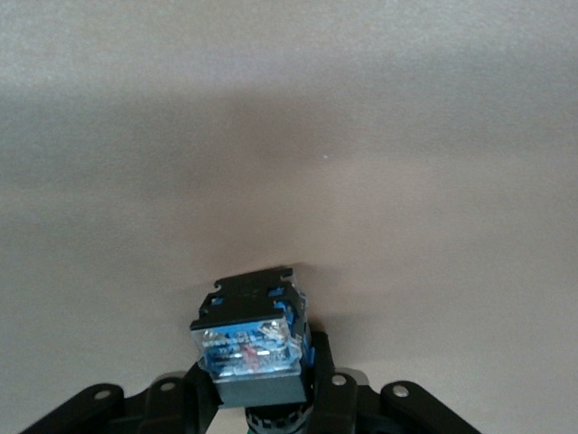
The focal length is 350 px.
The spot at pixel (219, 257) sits 13.6 cm from the camera.
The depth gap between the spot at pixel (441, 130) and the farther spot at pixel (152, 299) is 2.2 cm.
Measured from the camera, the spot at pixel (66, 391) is 16.0 cm away.
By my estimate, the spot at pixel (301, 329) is 12.6 cm from the camera.
